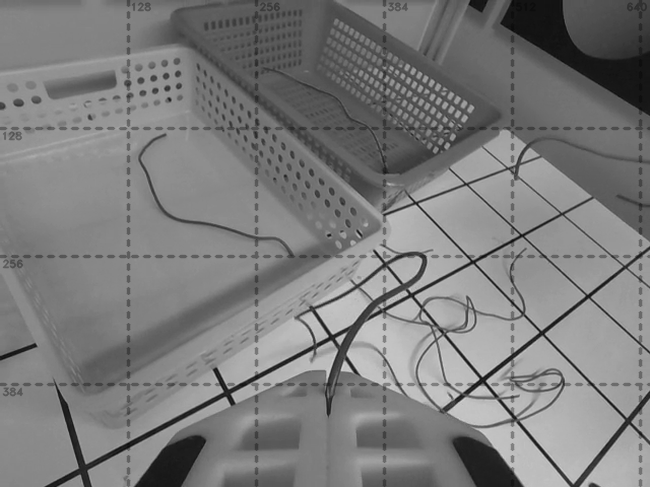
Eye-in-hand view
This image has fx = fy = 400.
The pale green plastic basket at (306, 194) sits 40.4 cm from the camera.
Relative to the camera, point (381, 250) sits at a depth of 43.3 cm.
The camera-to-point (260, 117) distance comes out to 40.9 cm.
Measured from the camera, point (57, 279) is 32.8 cm away.
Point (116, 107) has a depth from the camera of 44.5 cm.
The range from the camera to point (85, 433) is 26.6 cm.
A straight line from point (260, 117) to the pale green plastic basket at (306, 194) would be 9.3 cm long.
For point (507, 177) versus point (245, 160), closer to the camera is point (245, 160).
